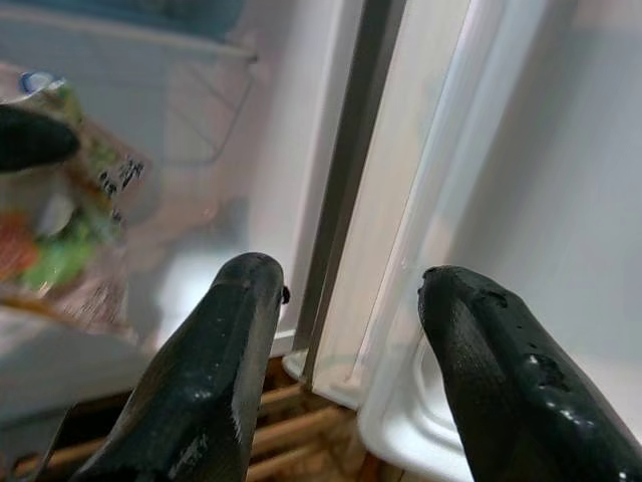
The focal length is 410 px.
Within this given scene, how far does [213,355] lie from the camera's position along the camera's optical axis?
0.061m

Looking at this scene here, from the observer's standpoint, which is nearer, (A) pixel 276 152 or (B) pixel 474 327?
(B) pixel 474 327

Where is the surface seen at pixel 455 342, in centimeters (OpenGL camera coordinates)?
(2.7, -2.1, -8.1)

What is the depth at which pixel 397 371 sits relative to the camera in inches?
7.37

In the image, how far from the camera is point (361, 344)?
281 mm

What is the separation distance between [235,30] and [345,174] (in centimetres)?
20.1

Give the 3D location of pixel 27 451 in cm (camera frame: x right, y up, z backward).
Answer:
(-17.6, -12.9, -24.3)

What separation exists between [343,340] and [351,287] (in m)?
0.044

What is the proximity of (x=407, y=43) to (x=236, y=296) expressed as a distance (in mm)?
174

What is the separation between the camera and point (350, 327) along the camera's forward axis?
0.279 meters

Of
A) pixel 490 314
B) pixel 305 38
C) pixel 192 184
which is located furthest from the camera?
pixel 192 184

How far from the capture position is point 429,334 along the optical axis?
9.7cm

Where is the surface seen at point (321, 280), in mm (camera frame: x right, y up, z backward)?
(0, -34, -307)

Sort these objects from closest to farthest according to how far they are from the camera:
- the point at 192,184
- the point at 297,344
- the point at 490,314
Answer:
the point at 490,314, the point at 297,344, the point at 192,184

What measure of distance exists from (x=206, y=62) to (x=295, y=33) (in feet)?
0.378

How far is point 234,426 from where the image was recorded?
6.1 centimetres

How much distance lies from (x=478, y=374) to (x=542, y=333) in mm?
13

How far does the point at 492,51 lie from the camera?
5.54 inches

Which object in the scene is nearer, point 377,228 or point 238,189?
point 377,228

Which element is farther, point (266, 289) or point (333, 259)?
point (333, 259)

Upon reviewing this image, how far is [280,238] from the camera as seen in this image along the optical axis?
0.340 m

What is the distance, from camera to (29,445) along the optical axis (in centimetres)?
24.5
